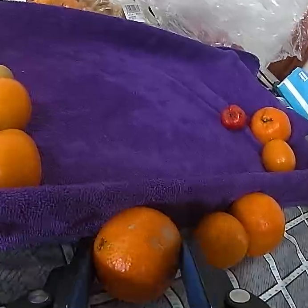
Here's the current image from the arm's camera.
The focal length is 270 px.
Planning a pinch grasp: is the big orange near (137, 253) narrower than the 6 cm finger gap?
Yes.
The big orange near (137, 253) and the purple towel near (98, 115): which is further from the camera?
The purple towel.
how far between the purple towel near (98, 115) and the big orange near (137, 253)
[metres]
Around 0.113 m.
